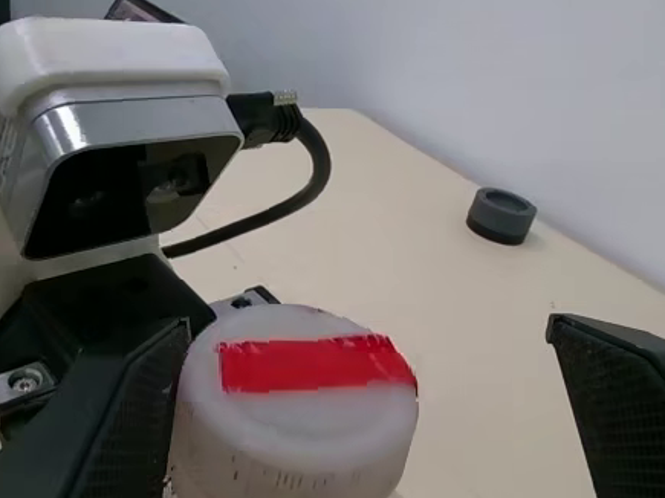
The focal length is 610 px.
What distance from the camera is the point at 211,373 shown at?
9.7cm

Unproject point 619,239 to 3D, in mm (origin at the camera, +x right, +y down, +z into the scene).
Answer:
(324, -11, 691)

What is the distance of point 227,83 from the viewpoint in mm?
136

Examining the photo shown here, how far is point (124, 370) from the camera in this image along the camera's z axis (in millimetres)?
74

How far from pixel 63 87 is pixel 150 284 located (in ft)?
0.21

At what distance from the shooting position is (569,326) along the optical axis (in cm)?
9.7

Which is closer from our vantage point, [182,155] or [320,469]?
[320,469]

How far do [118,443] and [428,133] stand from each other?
0.83m

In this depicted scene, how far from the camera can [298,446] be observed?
0.293 ft

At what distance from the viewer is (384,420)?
9.7 cm

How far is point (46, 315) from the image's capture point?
0.468 ft

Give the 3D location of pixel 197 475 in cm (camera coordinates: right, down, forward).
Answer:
(-2.2, 3.7, 9.6)

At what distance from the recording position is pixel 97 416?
6.6cm

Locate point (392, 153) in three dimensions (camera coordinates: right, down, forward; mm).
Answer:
(81, -130, 832)

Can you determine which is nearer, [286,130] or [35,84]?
[35,84]

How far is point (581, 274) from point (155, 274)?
22.54 inches

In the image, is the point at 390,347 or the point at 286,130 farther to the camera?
the point at 286,130

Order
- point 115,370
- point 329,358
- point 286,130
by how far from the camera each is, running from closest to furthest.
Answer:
point 115,370, point 329,358, point 286,130

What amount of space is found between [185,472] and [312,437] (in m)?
0.02

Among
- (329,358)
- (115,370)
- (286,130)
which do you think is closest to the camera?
(115,370)

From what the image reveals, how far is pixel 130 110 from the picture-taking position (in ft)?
0.38

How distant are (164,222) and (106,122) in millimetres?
46

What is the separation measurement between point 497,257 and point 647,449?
570 millimetres
